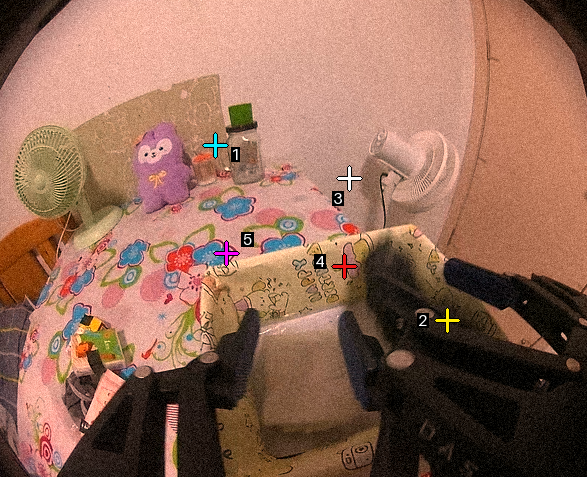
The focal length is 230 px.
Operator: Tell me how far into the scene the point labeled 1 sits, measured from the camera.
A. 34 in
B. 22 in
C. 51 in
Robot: B.
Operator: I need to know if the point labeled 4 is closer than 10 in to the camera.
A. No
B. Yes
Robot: B.
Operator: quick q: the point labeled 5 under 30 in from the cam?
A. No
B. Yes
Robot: B.
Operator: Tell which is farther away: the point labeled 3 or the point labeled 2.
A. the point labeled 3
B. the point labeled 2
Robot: A.
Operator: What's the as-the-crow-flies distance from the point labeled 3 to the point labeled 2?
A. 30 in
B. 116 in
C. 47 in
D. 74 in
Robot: A.
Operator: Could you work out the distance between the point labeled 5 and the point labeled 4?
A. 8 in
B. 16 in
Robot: A.
